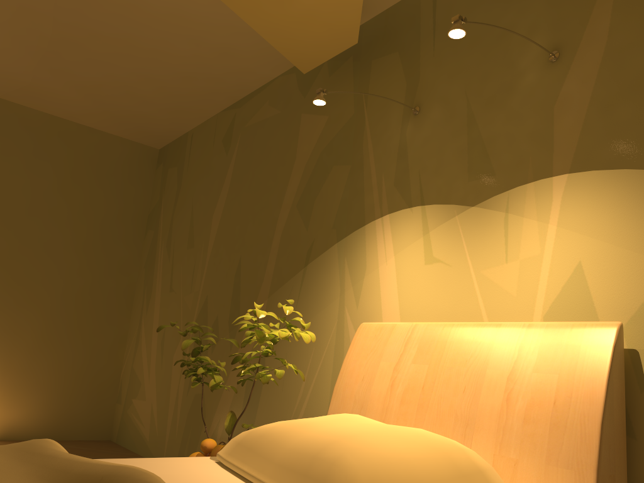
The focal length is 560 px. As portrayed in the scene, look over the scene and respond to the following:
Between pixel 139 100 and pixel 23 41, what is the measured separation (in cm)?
81

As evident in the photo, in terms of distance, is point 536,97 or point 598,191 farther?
point 536,97

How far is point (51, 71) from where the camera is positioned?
3.62 meters

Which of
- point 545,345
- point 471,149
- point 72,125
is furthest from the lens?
point 72,125

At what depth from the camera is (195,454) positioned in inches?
82.4

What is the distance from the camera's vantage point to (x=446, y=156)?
2.17 m

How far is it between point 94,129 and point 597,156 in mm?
3933

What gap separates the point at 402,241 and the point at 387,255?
98 mm

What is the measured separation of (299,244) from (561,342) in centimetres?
153

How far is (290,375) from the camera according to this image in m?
2.66

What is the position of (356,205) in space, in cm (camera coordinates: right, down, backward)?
(16, -17, -254)

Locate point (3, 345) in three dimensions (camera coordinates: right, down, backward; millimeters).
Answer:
(-2245, 734, -3931)

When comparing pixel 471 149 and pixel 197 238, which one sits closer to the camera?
pixel 471 149

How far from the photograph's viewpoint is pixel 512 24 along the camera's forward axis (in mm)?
2052

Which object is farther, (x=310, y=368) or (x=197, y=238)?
(x=197, y=238)

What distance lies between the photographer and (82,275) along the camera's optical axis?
4310 millimetres

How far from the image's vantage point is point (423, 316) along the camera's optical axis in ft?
6.86

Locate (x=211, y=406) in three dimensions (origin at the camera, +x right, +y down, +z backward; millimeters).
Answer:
(-631, 944, -3189)

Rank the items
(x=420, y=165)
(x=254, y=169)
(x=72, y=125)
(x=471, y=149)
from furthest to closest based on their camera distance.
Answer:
(x=72, y=125)
(x=254, y=169)
(x=420, y=165)
(x=471, y=149)

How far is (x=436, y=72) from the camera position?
7.60 feet

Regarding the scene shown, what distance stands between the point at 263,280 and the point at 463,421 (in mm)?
1596

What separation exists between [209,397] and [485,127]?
217cm

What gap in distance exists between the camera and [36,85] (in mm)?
3844
